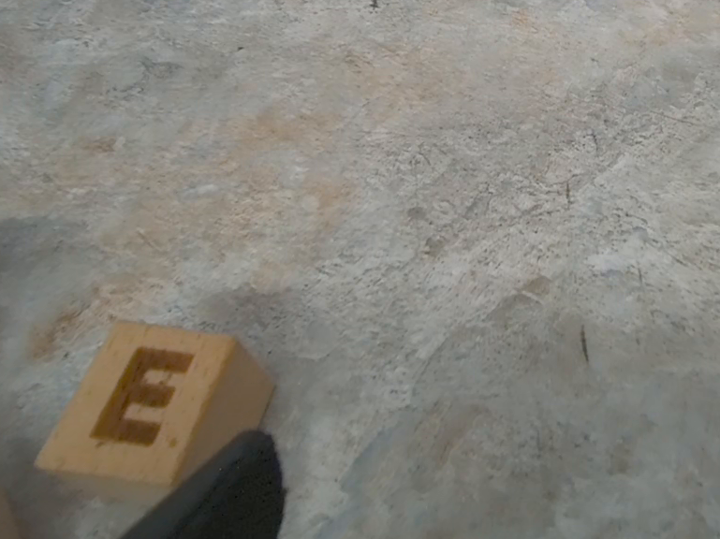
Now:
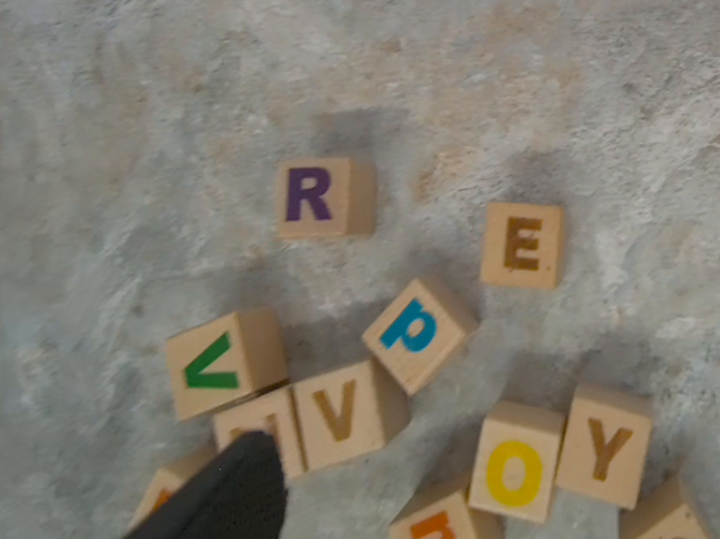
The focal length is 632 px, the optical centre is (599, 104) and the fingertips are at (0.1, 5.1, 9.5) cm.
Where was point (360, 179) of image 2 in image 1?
out of view
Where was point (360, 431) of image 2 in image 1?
out of view
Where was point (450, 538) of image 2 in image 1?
out of view
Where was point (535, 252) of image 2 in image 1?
[159, 411]
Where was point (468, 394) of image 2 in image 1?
out of view
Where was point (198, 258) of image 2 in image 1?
out of view
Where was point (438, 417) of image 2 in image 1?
out of view
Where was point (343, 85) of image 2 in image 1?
[4, 187]
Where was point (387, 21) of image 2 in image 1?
[110, 117]
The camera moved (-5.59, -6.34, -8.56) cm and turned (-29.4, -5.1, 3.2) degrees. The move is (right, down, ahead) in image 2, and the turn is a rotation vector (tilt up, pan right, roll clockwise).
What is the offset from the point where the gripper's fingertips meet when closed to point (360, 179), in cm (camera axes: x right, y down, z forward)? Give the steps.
Match in image 1: out of view, so can't triangulate
Estimated depth ~ 26.5 cm
Right of the camera ~ -10.0 cm
Down from the camera ~ 2.9 cm
From the fingertips = (right, down, depth) - fingertips = (-10.0, 2.9, 26.5) - (0.1, 5.1, 9.5) = (-10.1, -2.2, 17.0) cm
Would the fingertips close on that exact spot? no
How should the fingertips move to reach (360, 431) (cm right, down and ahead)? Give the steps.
Match in image 1: out of view, so can't triangulate
Estimated depth ~ 23.3 cm
Right of the camera ~ -8.8 cm
Down from the camera ~ 11.3 cm
From the fingertips = (right, down, depth) - fingertips = (-8.8, 11.3, 23.3) - (0.1, 5.1, 9.5) = (-8.9, 6.2, 13.8) cm
Would the fingertips close on that exact spot? no
